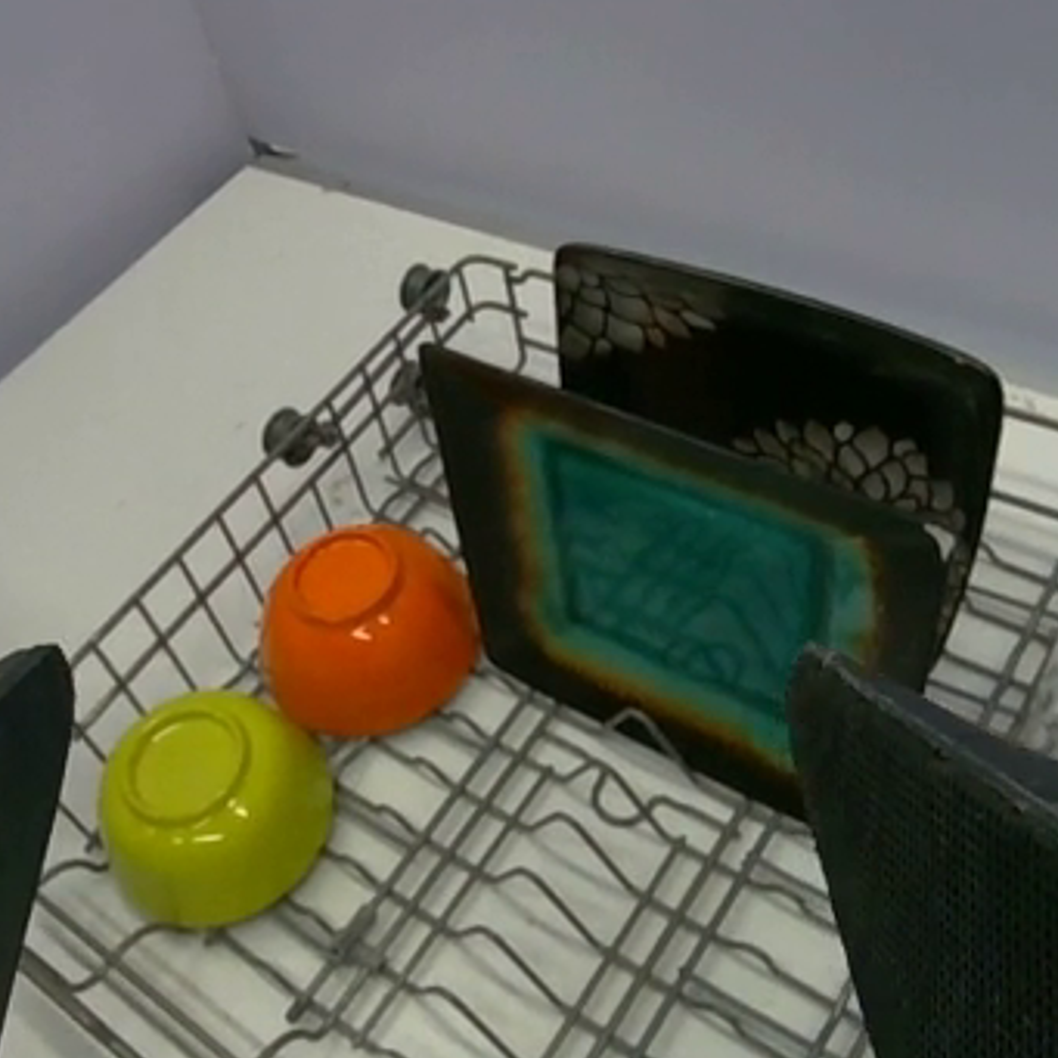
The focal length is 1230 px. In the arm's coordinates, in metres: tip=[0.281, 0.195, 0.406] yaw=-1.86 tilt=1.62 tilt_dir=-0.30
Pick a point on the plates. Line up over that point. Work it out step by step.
Plates: pixel (684, 563)
Going straight down, the gripper lands: below the image
Offset right in the image ~ 0.042 m
Offset up in the image ~ 0.209 m
Image right, in the arm's axes = (cos(yaw), sin(yaw)) = (cos(-1.86), sin(-1.86)) = (-0.285, -0.958)
Image up, in the arm's axes = (-sin(yaw), cos(yaw)) = (0.958, -0.285)
Move = offset right * image right + offset up * image up = 0.042 * (-0.285, -0.958) + 0.209 * (0.958, -0.285) = (0.188, -0.100) m
Target = tip + move = (0.281, 0.195) + (0.188, -0.100) = (0.469, 0.095) m
Distance to move = sqrt(0.188**2 + (-0.100)**2) = 0.213 m
Lined up before moving (within 0.02 m)? 0.213 >= 0.02, so no
